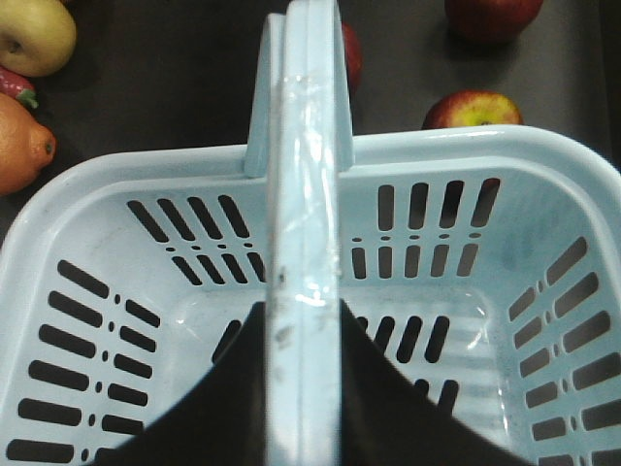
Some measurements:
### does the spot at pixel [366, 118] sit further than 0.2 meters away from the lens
yep

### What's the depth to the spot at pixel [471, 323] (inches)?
12.5 inches

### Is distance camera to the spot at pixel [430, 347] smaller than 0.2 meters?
nope

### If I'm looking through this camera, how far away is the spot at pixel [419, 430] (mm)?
66 millimeters

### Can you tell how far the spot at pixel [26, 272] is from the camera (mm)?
230 millimeters

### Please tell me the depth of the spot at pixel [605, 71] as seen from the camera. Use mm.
402 millimeters

